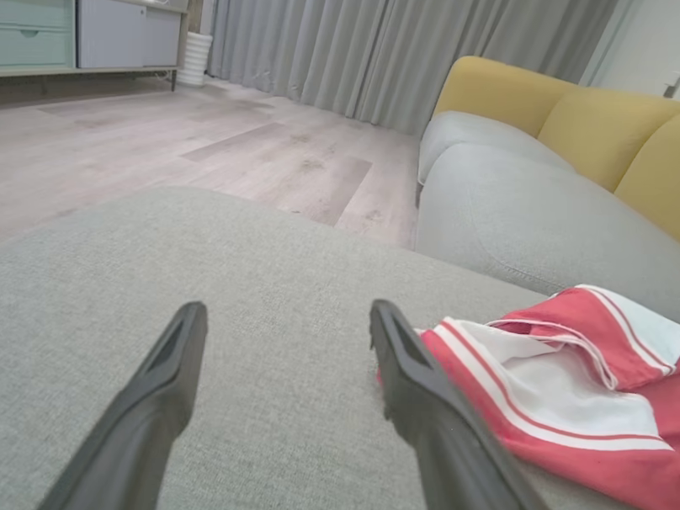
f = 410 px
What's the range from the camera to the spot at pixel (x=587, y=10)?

319.0 centimeters or so.

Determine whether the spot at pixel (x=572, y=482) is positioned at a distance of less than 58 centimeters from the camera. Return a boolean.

True

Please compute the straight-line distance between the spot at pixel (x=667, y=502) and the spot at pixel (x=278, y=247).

They're about 31.9 centimeters apart.

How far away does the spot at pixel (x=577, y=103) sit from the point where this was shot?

225.0 centimeters, roughly.

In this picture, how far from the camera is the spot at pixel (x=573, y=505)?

Its depth is about 22.1 centimeters.

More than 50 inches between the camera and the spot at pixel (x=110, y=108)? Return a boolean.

True

